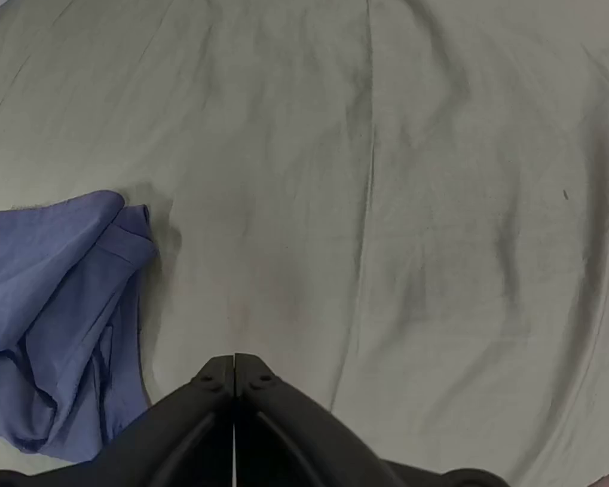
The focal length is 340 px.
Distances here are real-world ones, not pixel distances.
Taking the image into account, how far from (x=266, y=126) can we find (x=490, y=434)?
0.230 metres

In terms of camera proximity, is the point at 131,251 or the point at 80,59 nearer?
the point at 131,251

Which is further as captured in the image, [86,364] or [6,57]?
[6,57]

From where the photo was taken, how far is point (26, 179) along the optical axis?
0.802ft

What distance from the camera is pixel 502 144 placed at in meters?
0.196

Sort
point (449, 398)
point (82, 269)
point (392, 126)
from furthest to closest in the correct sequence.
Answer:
point (392, 126)
point (82, 269)
point (449, 398)

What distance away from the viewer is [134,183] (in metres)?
0.222

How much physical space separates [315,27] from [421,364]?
0.264 metres

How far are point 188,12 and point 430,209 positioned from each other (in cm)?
31.5

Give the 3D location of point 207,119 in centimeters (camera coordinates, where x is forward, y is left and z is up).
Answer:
(23.2, 7.0, 9.2)

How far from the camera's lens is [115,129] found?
24.5cm

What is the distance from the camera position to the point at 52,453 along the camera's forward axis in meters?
0.144

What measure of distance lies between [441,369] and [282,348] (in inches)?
3.28

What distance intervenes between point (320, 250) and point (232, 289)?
0.054 meters

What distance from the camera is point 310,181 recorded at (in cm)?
20.4

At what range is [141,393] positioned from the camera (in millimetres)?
166

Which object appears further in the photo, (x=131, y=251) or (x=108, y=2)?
(x=108, y=2)

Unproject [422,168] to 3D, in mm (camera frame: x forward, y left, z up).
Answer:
(198, -73, 44)

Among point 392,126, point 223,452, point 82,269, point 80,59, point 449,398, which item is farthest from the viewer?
point 80,59

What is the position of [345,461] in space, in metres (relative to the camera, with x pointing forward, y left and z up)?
(0.058, -0.010, -0.042)

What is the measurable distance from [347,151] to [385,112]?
41 millimetres

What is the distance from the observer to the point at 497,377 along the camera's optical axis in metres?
0.155

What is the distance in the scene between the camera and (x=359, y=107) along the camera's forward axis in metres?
0.218
